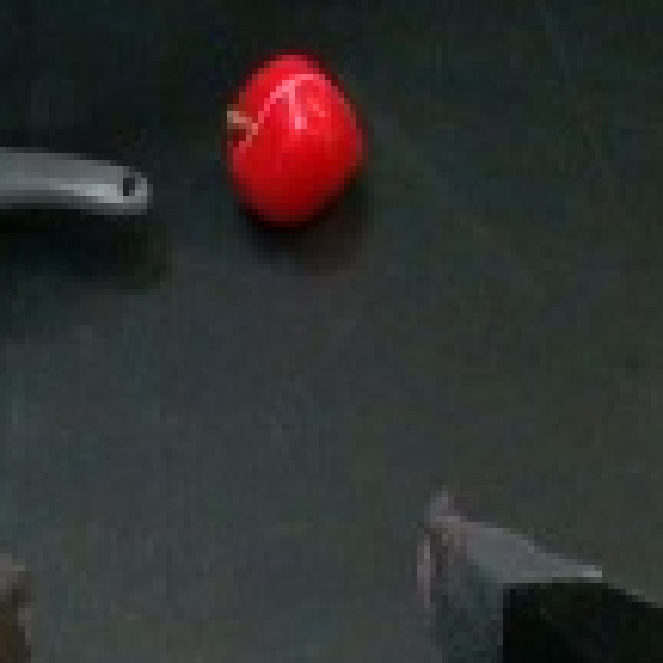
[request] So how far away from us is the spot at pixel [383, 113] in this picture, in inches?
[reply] 19.1 in
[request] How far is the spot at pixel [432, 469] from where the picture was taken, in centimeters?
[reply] 36.7 cm
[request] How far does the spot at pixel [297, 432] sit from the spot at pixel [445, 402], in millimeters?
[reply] 59 mm
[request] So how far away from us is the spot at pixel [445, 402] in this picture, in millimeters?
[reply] 386 mm
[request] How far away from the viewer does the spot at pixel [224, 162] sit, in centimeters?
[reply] 45.5 cm
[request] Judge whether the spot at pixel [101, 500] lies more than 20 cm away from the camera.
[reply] yes
